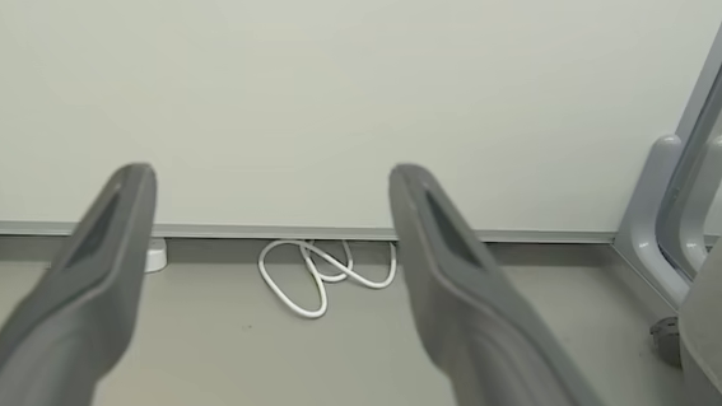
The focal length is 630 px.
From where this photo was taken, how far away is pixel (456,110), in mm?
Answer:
788 millimetres
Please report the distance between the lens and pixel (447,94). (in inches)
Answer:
30.5 inches
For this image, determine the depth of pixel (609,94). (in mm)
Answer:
819 millimetres
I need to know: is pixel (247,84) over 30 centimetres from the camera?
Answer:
Yep
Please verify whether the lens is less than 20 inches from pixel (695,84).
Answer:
Nope
